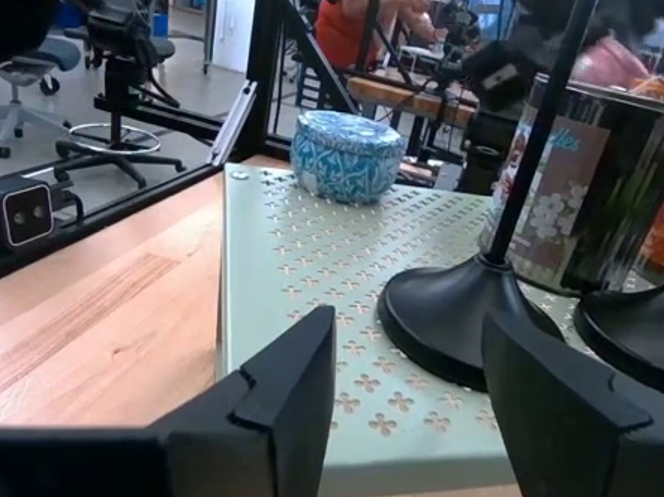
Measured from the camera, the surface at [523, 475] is 8.2 cm away.
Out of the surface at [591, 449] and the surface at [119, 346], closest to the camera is the surface at [591, 449].
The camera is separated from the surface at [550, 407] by 7.1 cm.
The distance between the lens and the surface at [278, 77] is 76.9 cm.
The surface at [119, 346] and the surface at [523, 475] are 32.0 cm apart.
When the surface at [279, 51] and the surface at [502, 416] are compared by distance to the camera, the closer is the surface at [502, 416].
